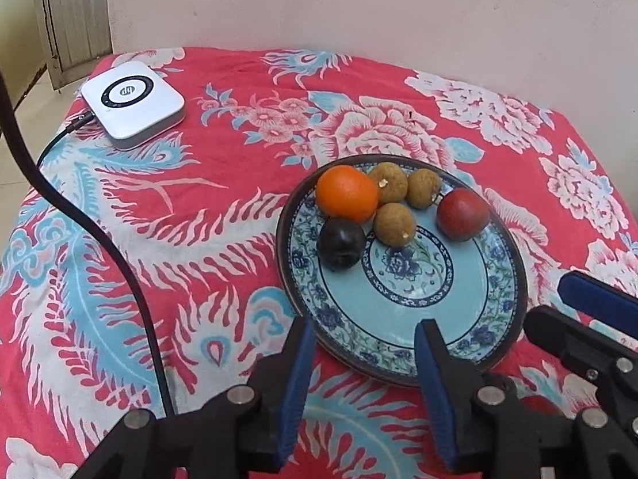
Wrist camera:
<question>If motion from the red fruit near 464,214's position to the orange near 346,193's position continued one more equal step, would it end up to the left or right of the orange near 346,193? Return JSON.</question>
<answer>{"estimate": "left"}</answer>
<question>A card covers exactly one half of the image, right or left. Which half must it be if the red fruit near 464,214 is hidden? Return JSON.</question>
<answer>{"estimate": "right"}</answer>
